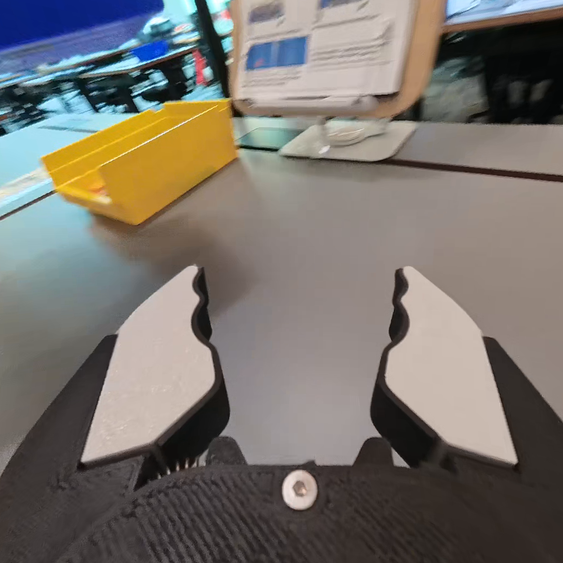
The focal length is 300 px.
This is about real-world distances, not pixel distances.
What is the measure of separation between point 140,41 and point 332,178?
4278mm

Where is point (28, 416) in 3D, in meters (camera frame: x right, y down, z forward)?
(-0.223, 0.121, 0.281)

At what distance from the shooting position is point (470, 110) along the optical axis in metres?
2.321

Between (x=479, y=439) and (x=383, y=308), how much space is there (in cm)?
21.9

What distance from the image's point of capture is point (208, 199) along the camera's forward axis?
516 millimetres

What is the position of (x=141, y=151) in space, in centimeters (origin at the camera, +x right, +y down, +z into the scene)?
(-20.7, -19.5, 46.6)

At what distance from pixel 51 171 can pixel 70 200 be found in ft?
0.187

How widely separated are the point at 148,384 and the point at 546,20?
1.772 m

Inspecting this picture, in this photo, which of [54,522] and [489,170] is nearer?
[54,522]

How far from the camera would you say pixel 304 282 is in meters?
0.320

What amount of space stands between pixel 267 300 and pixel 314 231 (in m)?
0.124

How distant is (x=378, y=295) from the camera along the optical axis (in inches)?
11.07

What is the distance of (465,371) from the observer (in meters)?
0.073

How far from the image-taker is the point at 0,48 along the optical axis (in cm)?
21.6

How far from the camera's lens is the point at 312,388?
23.2 cm

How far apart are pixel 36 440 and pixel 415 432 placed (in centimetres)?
7.9

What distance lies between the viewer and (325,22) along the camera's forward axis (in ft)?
1.326

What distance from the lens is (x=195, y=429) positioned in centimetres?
6.9

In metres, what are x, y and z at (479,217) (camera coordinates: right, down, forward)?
(0.228, -0.073, 0.326)

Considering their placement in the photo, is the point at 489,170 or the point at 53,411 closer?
the point at 53,411
